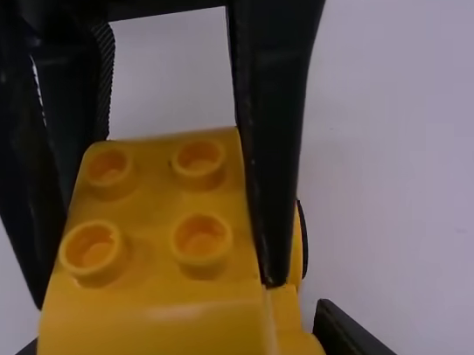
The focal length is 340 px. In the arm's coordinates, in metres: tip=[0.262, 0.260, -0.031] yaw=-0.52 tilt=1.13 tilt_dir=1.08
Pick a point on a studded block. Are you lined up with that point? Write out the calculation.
Studded block: at (154, 211)
Spot straight below the gripper: (205, 323)
Offset right in the image ≈ -0.006 m
Offset up in the image ≈ 0.005 m
Image right, in the arm's axes = (cos(yaw), sin(yaw)) = (cos(-0.52), sin(-0.52)) = (0.868, -0.497)
Image up, in the arm's axes = (-sin(yaw), cos(yaw)) = (0.497, 0.868)
Move = offset right * image right + offset up * image up = -0.006 * (0.868, -0.497) + 0.005 * (0.497, 0.868) = (-0.003, 0.007) m
New position = tip + move = (0.262, 0.260) + (-0.003, 0.007) = (0.259, 0.267) m
Distance to move = sqrt((-0.003)^2 + 0.007^2) = 0.008 m
Lined up (within 0.02 m)? 0.008 < 0.02, so yes
